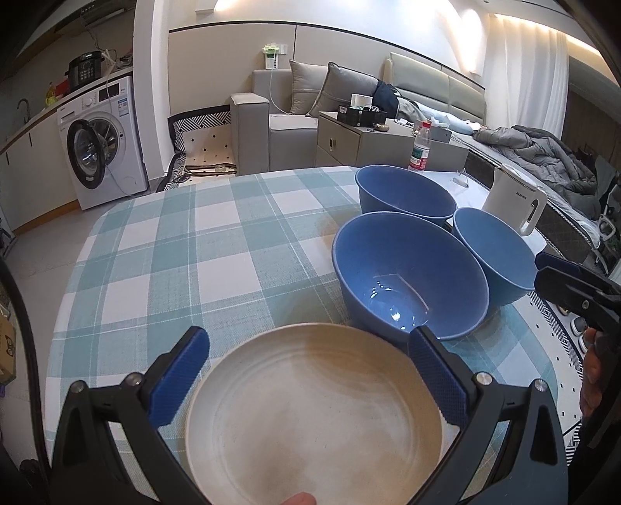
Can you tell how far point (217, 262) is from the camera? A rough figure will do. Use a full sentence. The range from the camera to point (217, 262) is 31 cm.
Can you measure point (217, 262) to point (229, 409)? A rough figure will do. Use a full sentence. As the crow flies, point (217, 262) to point (229, 409) is 20 cm.
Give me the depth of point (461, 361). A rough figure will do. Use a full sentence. Seen from the camera, point (461, 361) lies at a depth of 7 cm.
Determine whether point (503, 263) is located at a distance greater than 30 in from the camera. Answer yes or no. no
